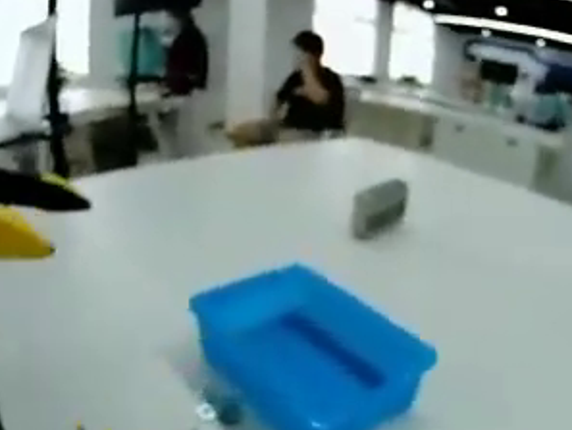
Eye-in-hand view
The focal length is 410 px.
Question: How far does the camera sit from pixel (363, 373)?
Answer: 0.323 m

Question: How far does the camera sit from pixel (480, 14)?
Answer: 4.986 m

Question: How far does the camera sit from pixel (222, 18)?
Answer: 4.353 m

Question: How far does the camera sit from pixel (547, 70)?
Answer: 4.232 m

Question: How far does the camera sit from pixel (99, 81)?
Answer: 3.850 m

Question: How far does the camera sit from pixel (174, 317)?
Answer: 0.383 m

